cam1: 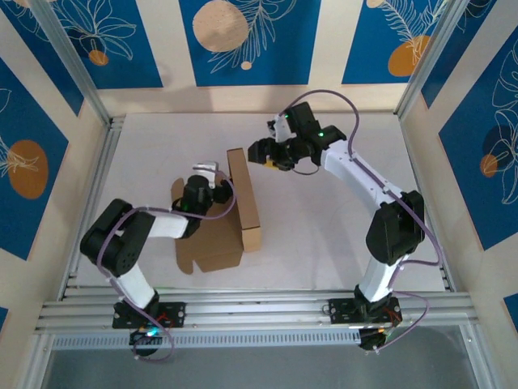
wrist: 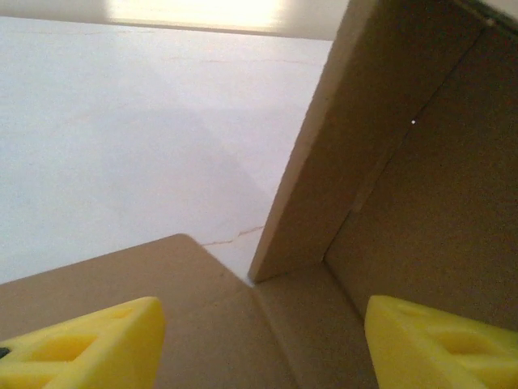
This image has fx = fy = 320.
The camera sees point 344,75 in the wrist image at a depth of nine centimetres.
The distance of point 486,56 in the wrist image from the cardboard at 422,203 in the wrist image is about six centimetres.
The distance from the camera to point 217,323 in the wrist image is seventeen centimetres.
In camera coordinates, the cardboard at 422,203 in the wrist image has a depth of thirteen centimetres.
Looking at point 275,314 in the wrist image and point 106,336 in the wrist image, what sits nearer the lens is point 106,336 in the wrist image.
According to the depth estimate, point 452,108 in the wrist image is eleven centimetres from the camera.
